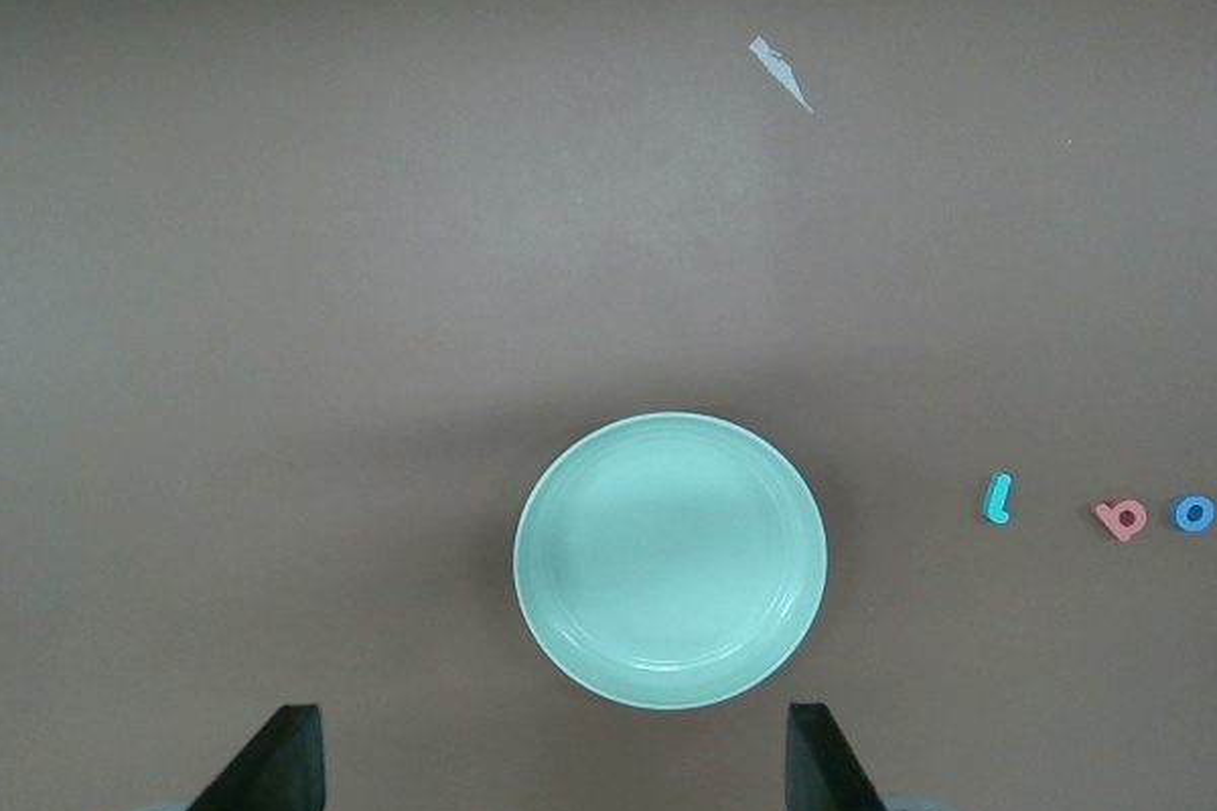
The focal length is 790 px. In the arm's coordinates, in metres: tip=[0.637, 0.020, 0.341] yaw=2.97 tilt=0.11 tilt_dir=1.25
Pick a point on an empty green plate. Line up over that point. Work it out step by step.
Empty green plate: pixel (672, 556)
Where the gripper would land: (599, 415)
Offset right in the picture: about 0.047 m
Offset up in the picture: about -0.093 m
Picture right, in the arm's axes = (cos(yaw), sin(yaw)) = (cos(2.97), sin(2.97)) = (-0.985, 0.171)
Picture up, in the arm's axes = (-sin(yaw), cos(yaw)) = (-0.171, -0.985)
Move = offset right * picture right + offset up * picture up = 0.047 * (-0.985, 0.171) + (-0.093) * (-0.171, -0.985) = (-0.030, 0.100) m
Target = tip + move = (0.637, 0.020) + (-0.030, 0.100) = (0.607, 0.120) m
Distance to move = sqrt((-0.030)^2 + 0.100^2) = 0.104 m
Lined up already (within 0.02 m)? 0.104 >= 0.02, so no
